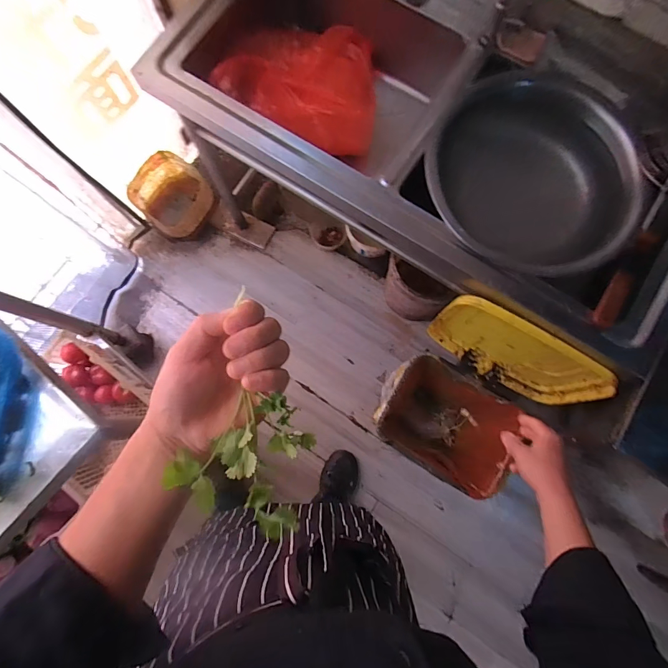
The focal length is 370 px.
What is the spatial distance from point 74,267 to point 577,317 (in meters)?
1.915

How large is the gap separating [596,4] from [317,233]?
1.010m

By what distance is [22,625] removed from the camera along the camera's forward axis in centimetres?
24.0

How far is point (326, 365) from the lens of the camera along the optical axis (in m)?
1.445

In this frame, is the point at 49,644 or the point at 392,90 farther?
the point at 392,90

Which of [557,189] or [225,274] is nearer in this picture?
[557,189]

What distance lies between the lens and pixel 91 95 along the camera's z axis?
1126mm

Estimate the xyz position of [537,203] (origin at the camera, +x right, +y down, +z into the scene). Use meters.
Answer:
(0.470, -0.302, 0.865)

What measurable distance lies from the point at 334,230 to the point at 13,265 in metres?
1.394

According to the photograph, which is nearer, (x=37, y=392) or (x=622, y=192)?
(x=37, y=392)

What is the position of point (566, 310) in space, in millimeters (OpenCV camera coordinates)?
(420, -42, 676)

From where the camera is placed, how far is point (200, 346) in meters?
0.298

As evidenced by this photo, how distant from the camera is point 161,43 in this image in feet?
2.681

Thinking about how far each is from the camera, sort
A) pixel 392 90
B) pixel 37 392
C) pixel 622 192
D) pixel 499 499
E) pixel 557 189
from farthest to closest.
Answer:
pixel 499 499
pixel 392 90
pixel 557 189
pixel 622 192
pixel 37 392

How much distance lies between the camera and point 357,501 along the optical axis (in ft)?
4.451

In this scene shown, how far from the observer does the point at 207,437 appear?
313 millimetres

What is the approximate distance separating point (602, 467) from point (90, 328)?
1641mm

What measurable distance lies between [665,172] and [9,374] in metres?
1.127

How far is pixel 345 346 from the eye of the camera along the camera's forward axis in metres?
1.445

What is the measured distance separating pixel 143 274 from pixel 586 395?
1.538 metres

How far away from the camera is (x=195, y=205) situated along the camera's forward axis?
1436mm

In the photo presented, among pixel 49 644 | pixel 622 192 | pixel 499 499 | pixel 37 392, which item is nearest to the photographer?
pixel 49 644

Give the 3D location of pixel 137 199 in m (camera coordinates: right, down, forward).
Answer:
(-0.751, -0.515, 1.429)
